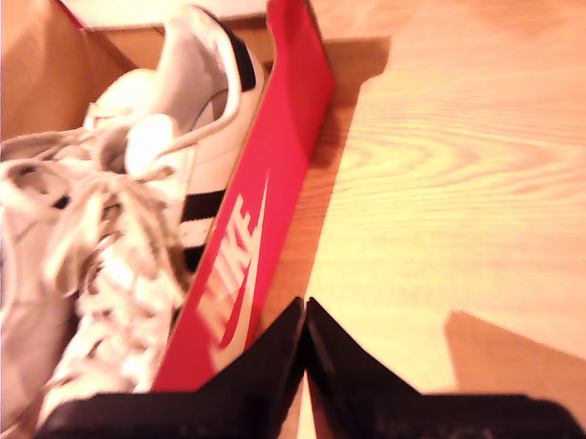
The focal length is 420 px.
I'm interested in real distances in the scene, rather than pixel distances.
| point column 210, row 273 to point column 293, row 221 dist | 3.7in. |
| point-to-point distance point column 93, row 222–point column 488, row 122 | 9.6in. |
| closer one (point column 210, row 62, point column 93, row 222) | Point column 93, row 222. |
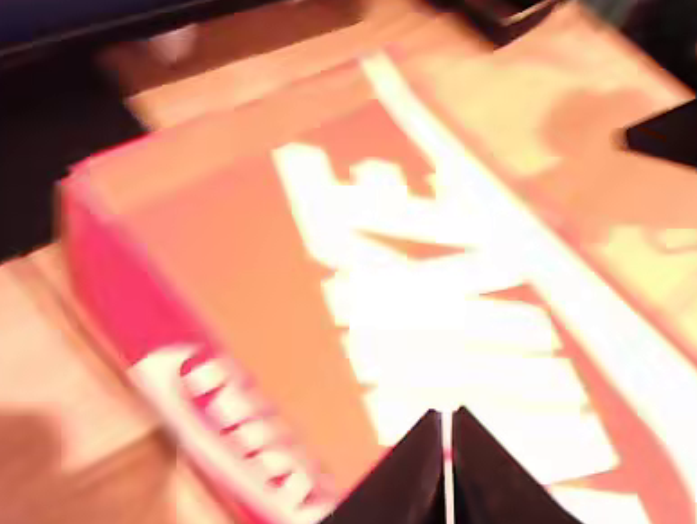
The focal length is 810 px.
| point column 103, row 519 to point column 217, row 128 dist | 8.1in. |
| point-to-point distance point column 285, row 436–point column 613, row 384 | 6.9in. |
| closer one (point column 217, row 128, point column 285, row 436) | Point column 285, row 436. |
